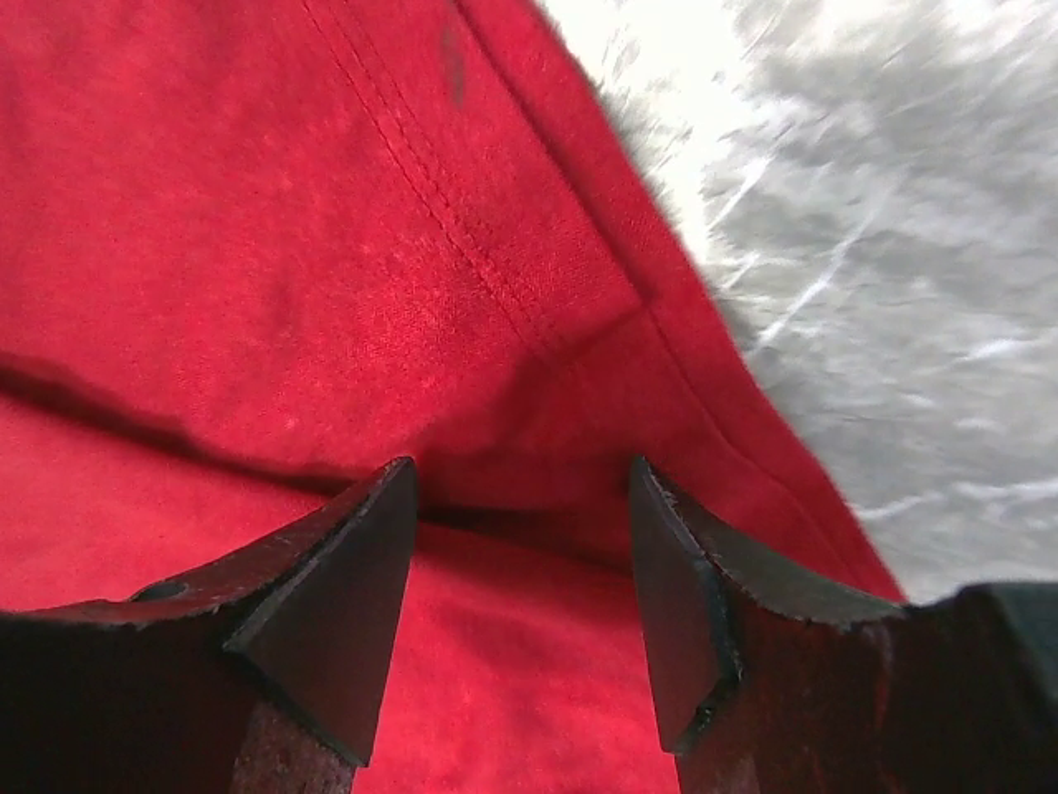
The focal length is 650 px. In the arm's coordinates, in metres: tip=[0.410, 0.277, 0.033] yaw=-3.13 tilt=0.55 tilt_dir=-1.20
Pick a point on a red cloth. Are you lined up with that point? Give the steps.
Red cloth: at (318, 235)
Going straight down, the gripper lands at: (526, 461)
Error right in the image ≈ -0.047 m
Error up in the image ≈ 0.052 m
Image right, in the arm's axes = (cos(yaw), sin(yaw)) = (cos(-3.13), sin(-3.13)) = (-1.000, -0.012)
Image up, in the arm's axes = (-sin(yaw), cos(yaw)) = (0.012, -1.000)
Move = error right × image right + error up × image up = -0.047 × (-1.000, -0.012) + 0.052 × (0.012, -1.000) = (0.048, -0.051) m
New position = tip + move = (0.410, 0.277) + (0.048, -0.051) = (0.458, 0.226) m
Distance to move = √(0.048² + (-0.051)²) = 0.070 m
Lined up (within 0.02 m)? 0.070 ≥ 0.02, so no
